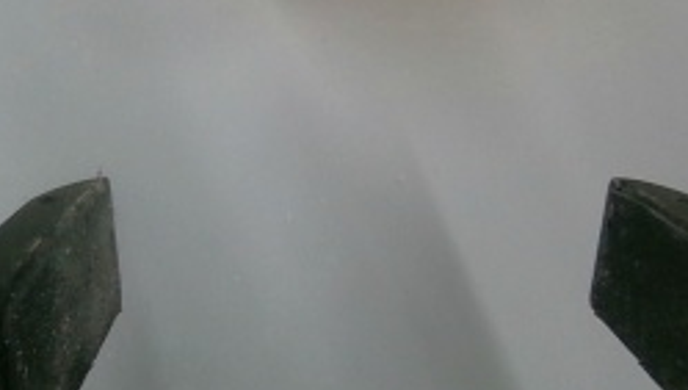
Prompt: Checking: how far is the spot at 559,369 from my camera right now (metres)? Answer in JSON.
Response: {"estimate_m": 0.150}

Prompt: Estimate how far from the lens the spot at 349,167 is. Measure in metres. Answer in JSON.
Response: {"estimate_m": 0.156}

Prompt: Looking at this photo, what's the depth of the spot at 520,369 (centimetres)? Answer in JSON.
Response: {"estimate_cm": 14.9}

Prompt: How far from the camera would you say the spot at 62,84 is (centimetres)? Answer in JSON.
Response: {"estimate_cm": 15.7}

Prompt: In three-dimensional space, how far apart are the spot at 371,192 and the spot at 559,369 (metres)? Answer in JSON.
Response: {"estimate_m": 0.063}

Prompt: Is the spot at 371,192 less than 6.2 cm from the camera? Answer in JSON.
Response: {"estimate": false}

